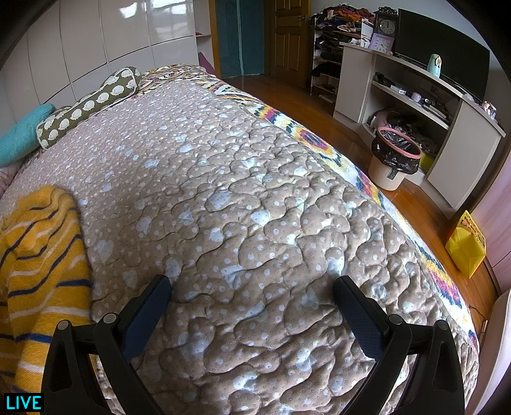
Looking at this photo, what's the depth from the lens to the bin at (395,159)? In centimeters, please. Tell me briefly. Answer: 69.6 cm or so.
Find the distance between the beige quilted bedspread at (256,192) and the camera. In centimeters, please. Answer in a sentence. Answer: The camera is 14.5 cm from the beige quilted bedspread at (256,192).
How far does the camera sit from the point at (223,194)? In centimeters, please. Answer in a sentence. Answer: The point at (223,194) sits about 14.4 cm away.
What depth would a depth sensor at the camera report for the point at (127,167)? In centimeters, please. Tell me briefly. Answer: Depth: 18.3 cm.
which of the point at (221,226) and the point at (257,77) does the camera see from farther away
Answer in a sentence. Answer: The point at (257,77) lies farther out.
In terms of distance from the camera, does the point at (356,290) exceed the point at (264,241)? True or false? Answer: false
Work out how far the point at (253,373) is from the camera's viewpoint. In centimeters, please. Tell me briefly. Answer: Maybe 7.6 cm.
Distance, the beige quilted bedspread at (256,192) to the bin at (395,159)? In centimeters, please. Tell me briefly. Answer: Approximately 89.3 cm.
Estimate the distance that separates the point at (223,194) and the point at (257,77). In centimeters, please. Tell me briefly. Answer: Straight line: 311.5 cm.
